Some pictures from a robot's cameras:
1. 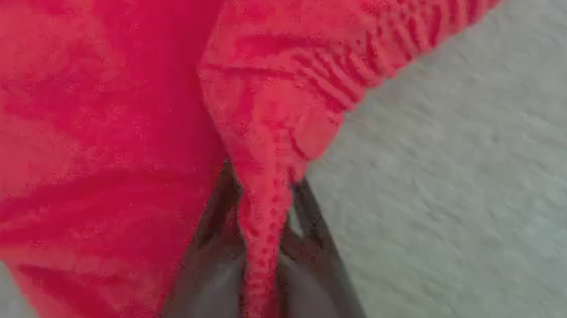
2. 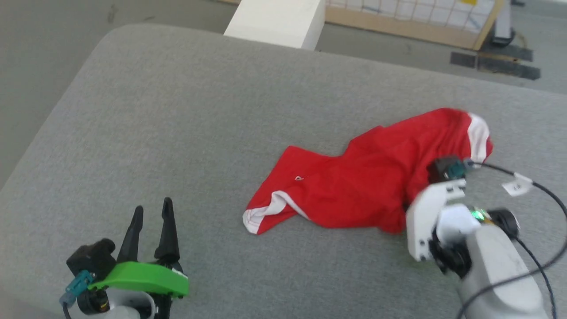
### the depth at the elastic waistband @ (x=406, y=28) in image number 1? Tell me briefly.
Approximately 0.100 m.

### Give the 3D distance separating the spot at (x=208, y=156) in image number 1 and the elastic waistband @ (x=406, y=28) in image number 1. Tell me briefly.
Straight line: 0.048 m.

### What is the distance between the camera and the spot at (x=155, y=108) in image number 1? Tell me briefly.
Roughly 0.109 m.

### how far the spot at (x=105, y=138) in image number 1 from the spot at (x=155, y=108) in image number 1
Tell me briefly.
Around 0.013 m.

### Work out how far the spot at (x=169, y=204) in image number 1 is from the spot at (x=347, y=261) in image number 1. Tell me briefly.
0.039 m or so.

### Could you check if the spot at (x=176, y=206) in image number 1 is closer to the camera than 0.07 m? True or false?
false

